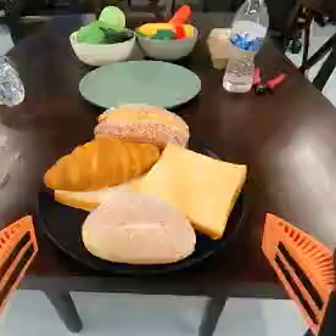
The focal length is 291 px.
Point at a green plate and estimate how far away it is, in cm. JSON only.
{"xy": [140, 85], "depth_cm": 62.7}
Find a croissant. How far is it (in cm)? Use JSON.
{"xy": [96, 165], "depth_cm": 33.4}
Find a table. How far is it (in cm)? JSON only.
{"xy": [297, 190], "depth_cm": 37.5}
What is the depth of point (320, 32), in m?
3.486
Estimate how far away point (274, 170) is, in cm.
40.7
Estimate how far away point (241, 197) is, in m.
0.351
